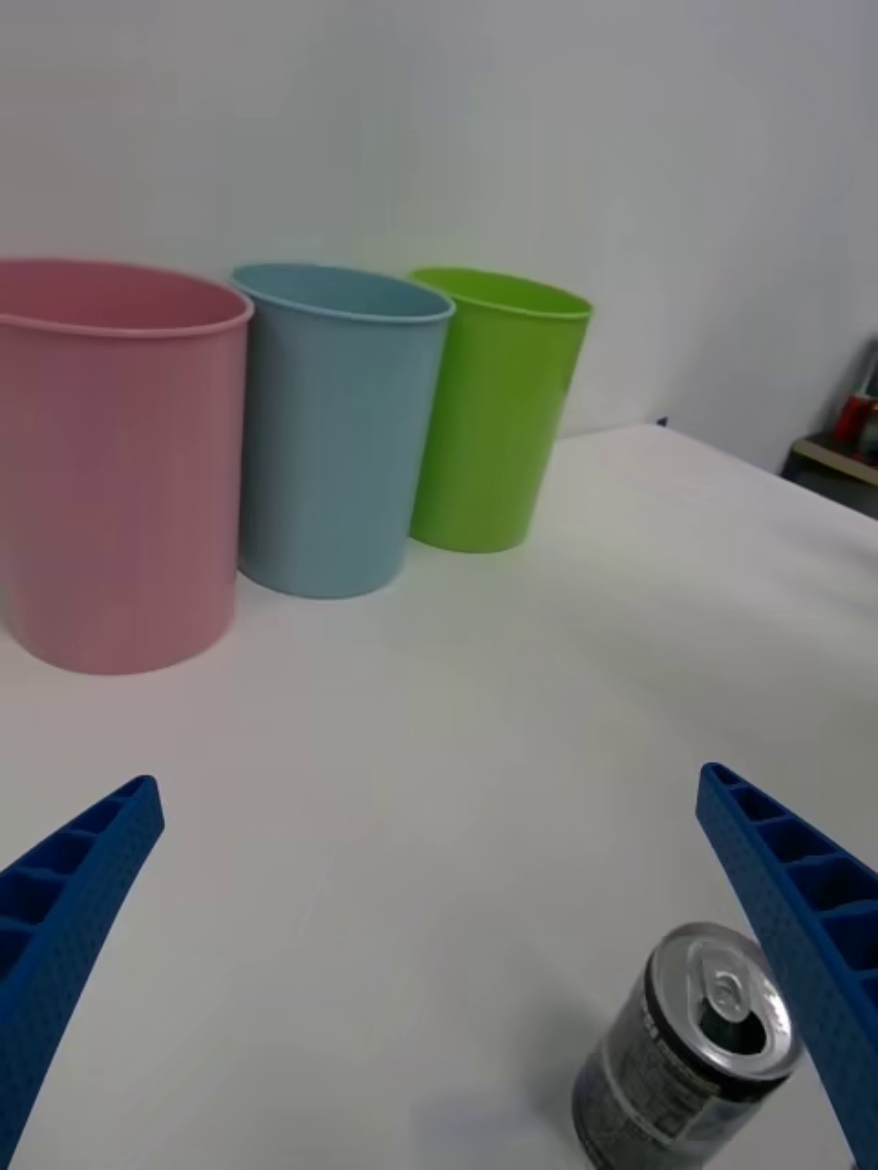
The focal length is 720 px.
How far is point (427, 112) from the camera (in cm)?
59.2
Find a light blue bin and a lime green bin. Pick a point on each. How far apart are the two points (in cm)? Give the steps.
Light blue bin: pixel (339, 392), depth: about 48.0 cm
Lime green bin: pixel (507, 368), depth: about 57.8 cm
Offset in the image plane: about 13.1 cm
Depth offset = 57.8 - 48.0 = 9.8 cm
Straight-line distance = sqrt(offset in the image plane^2 + depth offset^2) = sqrt(13.1^2 + 9.8^2) = 16.4 cm
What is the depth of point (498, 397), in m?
0.593
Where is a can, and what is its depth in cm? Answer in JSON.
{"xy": [705, 1030], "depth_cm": 23.3}
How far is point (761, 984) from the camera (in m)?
0.247
